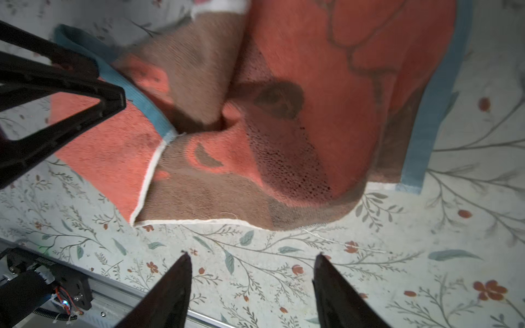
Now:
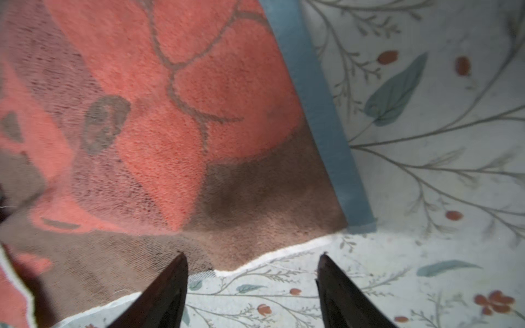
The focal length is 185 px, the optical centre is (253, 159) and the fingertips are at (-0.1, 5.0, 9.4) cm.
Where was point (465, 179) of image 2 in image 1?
[477, 187]
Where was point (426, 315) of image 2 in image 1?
[431, 292]
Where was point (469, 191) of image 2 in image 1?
[479, 196]
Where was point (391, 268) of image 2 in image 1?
[408, 249]
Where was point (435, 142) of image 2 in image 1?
[456, 156]
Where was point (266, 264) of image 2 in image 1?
[306, 232]
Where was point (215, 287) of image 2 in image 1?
[261, 245]
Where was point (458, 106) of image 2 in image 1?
[477, 132]
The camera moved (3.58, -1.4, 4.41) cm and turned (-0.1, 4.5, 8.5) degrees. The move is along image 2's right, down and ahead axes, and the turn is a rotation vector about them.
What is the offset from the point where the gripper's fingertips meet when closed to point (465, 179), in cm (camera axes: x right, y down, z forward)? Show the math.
Match in image 1: (477, 187)
Lens distortion: small
Corrected for the turn = (477, 187) rotated by (0.1, -4.5, -8.5) degrees = (446, 155)
Disparity in y = 155 - 179 = -24 px
Pixels from centre = 155 - 159 = -4 px
Depth = (focal length * move down - pixels from centre * move ahead) / disparity = (185 * (-1.4) - (-4) * 4.41) / (-24) = (-259 - (-17.64)) / (-24) = -241.36 / (-24) = 10.1 cm
Right of the camera ~ 11.7 cm
Down from the camera ~ 1.0 cm
From the fingertips = (right, down, depth) - fingertips = (11.7, 1.0, 10.1) - (-0.1, 5.0, 9.4) = (11.8, -4.0, 0.7) cm
Between the fingers? no
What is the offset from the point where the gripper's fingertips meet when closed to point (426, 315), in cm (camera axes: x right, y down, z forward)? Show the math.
Match in image 1: (431, 292)
Lens distortion: small
Corrected for the turn = (431, 292) rotated by (0.1, -4.5, -8.5) degrees = (421, 257)
Disparity in y = 257 - 315 = -58 px
Pixels from centre = 257 - 159 = 98 px
Depth = (focal length * move down - pixels from centre * move ahead) / disparity = (185 * (-1.4) - 98 * 4.41) / (-58) = (-259 - 432.18) / (-58) = -691.18 / (-58) = 11.9 cm
Right of the camera ~ 11.2 cm
Down from the camera ~ 9.4 cm
From the fingertips = (right, down, depth) - fingertips = (11.2, 9.4, 11.9) - (-0.1, 5.0, 9.4) = (11.3, 4.4, 2.5) cm
Between the fingers? no
